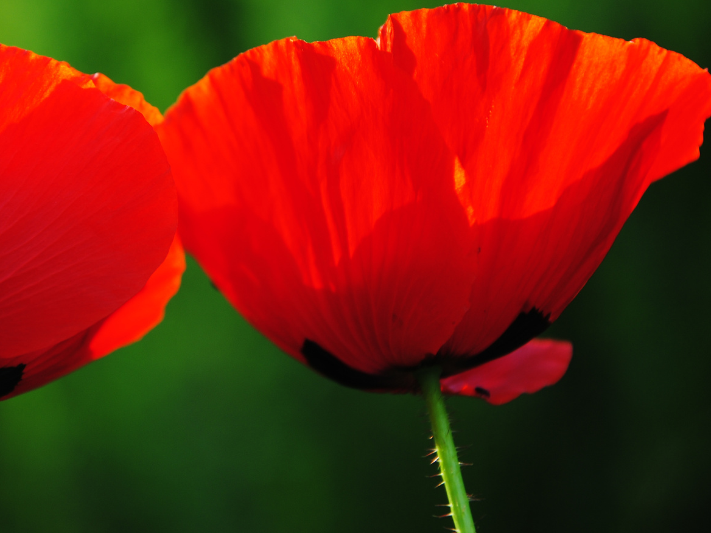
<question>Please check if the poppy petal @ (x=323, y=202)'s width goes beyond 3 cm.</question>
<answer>yes</answer>
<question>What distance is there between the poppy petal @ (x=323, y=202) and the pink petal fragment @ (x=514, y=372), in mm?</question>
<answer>Roughly 48 mm in a straight line.</answer>
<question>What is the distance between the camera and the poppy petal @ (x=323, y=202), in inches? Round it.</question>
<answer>The poppy petal @ (x=323, y=202) sits about 6 in away.</answer>
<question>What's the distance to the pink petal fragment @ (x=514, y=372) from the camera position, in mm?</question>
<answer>175 mm or so.</answer>
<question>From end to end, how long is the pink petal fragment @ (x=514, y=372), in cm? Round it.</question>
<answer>Probably 2 cm.</answer>
